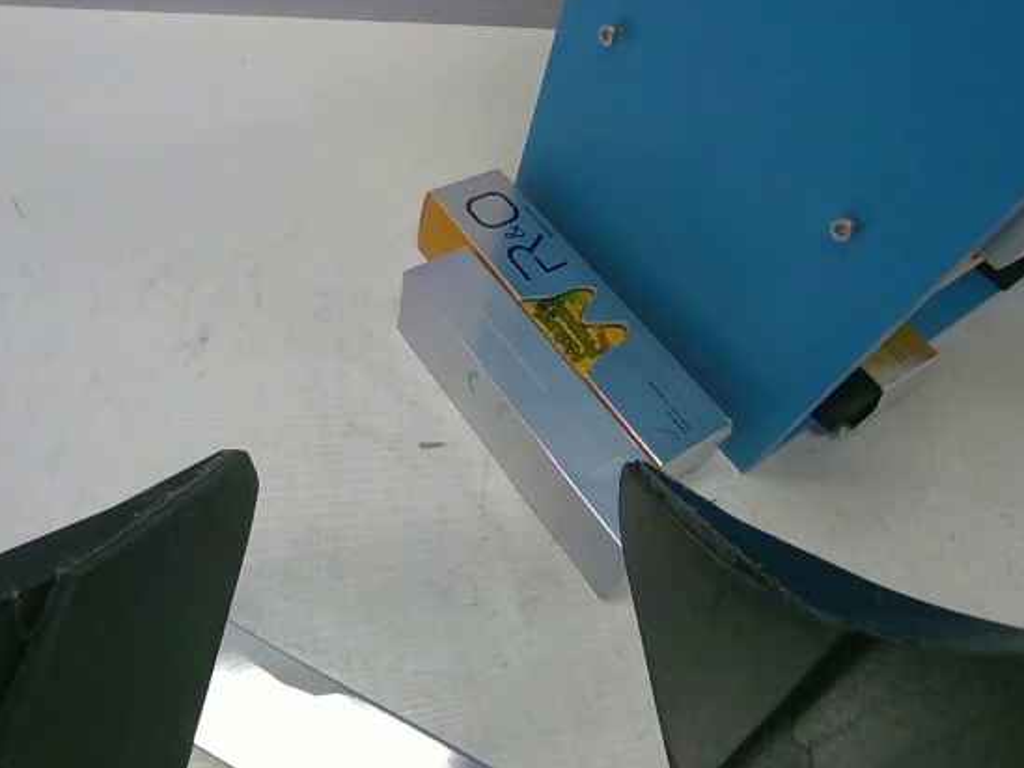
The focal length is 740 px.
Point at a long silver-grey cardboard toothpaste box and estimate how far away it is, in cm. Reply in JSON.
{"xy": [556, 438], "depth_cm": 30.5}
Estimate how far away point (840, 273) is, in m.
0.270
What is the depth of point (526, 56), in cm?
53.3
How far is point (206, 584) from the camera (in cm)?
12.5
